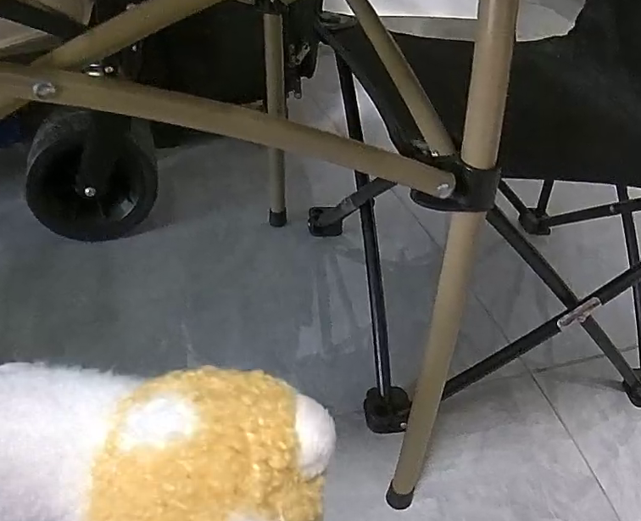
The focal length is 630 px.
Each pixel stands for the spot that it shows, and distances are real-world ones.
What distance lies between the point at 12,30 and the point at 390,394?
0.58 m

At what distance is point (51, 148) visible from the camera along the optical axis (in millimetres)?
690

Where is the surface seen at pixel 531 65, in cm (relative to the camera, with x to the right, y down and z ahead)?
(22.4, -21.2, 61.9)

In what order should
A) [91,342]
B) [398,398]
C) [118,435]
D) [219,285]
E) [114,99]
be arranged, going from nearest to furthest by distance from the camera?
[118,435], [114,99], [398,398], [91,342], [219,285]

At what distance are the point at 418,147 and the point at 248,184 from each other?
0.52 m

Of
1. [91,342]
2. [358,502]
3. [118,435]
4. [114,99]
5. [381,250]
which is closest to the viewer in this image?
[118,435]

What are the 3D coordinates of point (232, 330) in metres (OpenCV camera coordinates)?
(-0.093, 0.074, 0.664)

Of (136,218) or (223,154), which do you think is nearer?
(136,218)

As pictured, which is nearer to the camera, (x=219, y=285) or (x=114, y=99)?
(x=114, y=99)

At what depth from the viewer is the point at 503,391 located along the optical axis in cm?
62.3

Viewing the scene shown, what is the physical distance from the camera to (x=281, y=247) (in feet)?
2.57

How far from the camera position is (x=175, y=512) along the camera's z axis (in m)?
0.10

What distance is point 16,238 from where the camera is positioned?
0.78 meters

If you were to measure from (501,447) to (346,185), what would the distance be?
1.524 ft

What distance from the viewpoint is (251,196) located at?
0.88m

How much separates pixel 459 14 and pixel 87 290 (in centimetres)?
118.3

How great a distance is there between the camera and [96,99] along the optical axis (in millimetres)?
235

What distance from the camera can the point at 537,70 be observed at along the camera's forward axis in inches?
23.99

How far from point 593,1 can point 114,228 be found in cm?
64.4

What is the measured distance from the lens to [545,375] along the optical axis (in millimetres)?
647

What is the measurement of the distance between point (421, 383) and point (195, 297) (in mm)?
353

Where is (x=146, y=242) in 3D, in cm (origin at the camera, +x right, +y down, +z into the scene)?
(-21.8, -2.7, 78.0)
